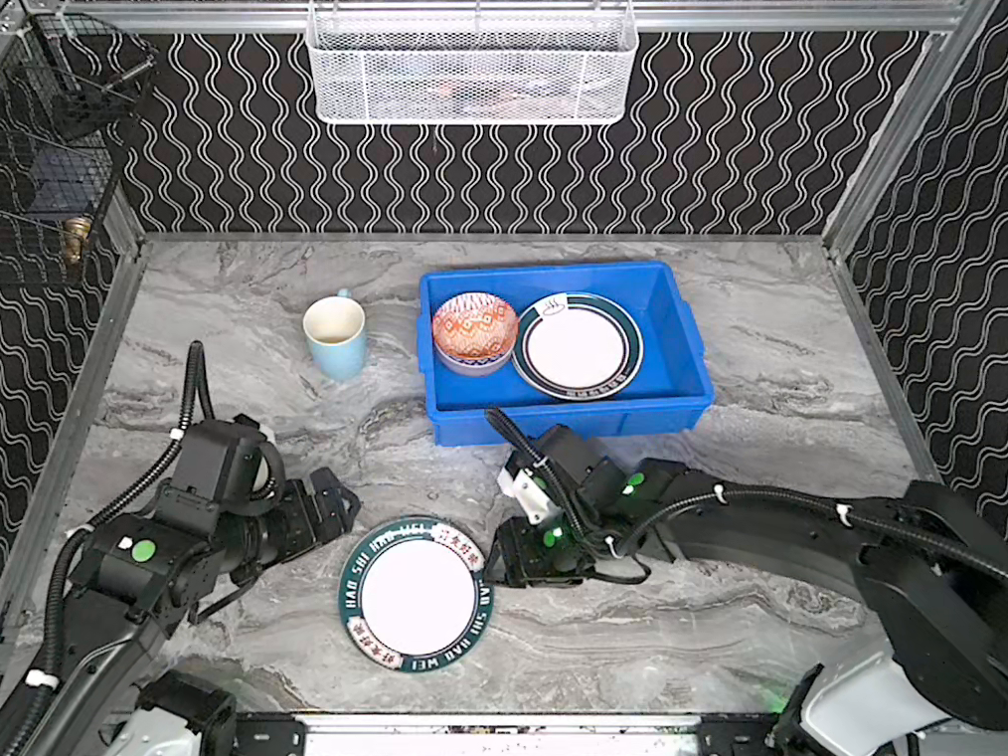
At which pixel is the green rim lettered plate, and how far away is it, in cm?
(418, 594), 85.8 cm
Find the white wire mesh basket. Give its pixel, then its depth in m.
(530, 76), 0.972 m
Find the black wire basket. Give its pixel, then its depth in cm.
(17, 186), 95.4 cm
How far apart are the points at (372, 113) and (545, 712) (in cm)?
71.7
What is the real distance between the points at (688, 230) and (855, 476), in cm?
47.8
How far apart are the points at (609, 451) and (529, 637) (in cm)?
26.2
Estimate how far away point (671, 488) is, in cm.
62.8
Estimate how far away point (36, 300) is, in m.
1.004
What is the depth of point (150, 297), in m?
1.149
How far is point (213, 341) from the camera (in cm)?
113.1
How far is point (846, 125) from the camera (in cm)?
110.0
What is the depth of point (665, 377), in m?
1.049
